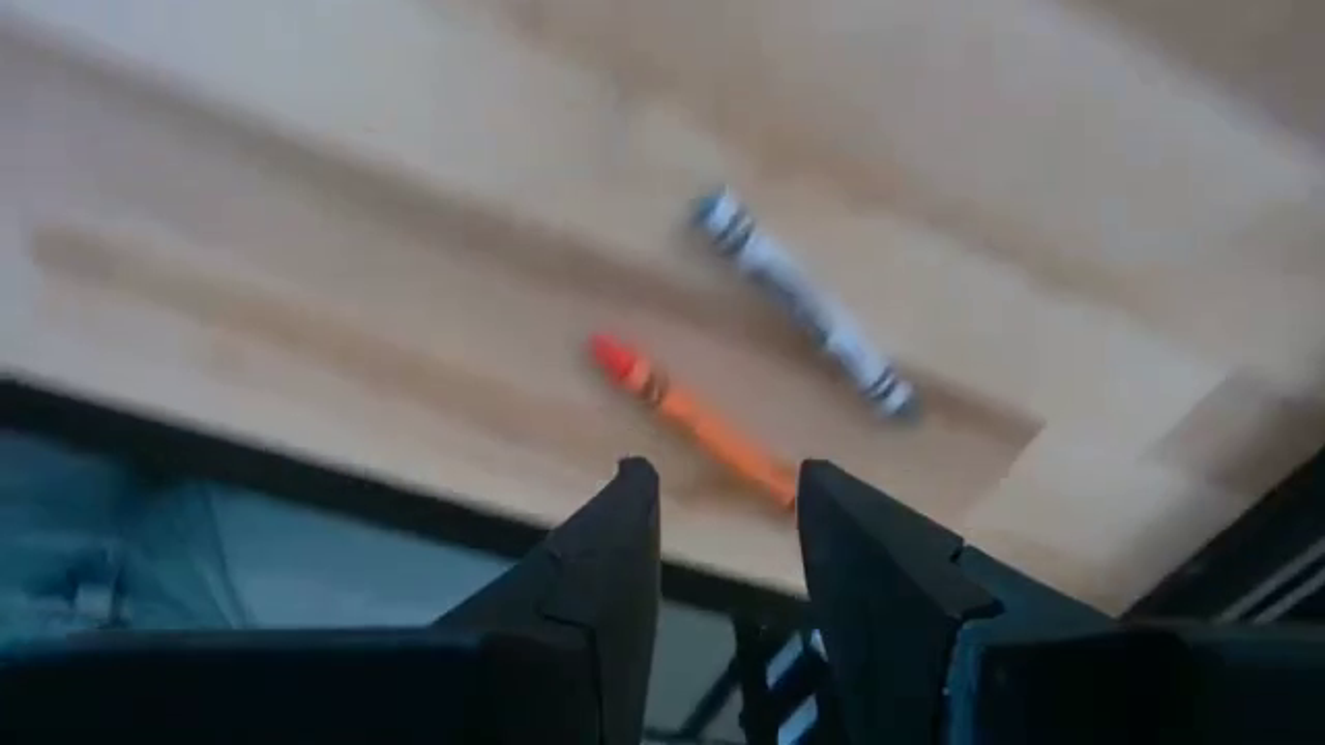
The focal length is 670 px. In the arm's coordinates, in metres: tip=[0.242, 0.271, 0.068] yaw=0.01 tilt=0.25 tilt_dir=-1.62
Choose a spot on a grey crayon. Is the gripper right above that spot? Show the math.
Grey crayon: at (806, 309)
Spot straight below the gripper: (722, 276)
Offset right in the picture ≈ 0.022 m
Offset up in the picture ≈ -0.009 m
Picture right, in the arm's axes = (cos(yaw), sin(yaw)) = (cos(0.01), sin(0.01)) = (1.000, 0.010)
Picture up, in the arm's axes = (-sin(yaw), cos(yaw)) = (-0.010, 1.000)
Move = offset right × picture right + offset up × picture up = 0.022 × (1.000, 0.010) + (-0.009) × (-0.010, 1.000) = (0.022, -0.009) m
Target = tip + move = (0.242, 0.271) + (0.022, -0.009) = (0.264, 0.262) m
Distance to move = √(0.022² + (-0.009)²) = 0.024 m
Lined up (within 0.02 m)? 0.024 ≥ 0.02, so no
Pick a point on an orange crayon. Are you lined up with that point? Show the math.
Orange crayon: at (694, 423)
Spot straight below the gripper: (722, 276)
Offset right in the picture ≈ -0.006 m
Offset up in the picture ≈ -0.046 m
Picture right, in the arm's axes = (cos(yaw), sin(yaw)) = (cos(0.01), sin(0.01)) = (1.000, 0.010)
Picture up, in the arm's axes = (-sin(yaw), cos(yaw)) = (-0.010, 1.000)
Move = offset right × picture right + offset up × picture up = -0.006 × (1.000, 0.010) + (-0.046) × (-0.010, 1.000) = (-0.006, -0.046) m
Target = tip + move = (0.242, 0.271) + (-0.006, -0.046) = (0.236, 0.225) m
Distance to move = √((-0.006)² + (-0.046)²) = 0.046 m
Lined up (within 0.02 m)? 0.046 ≥ 0.02, so no
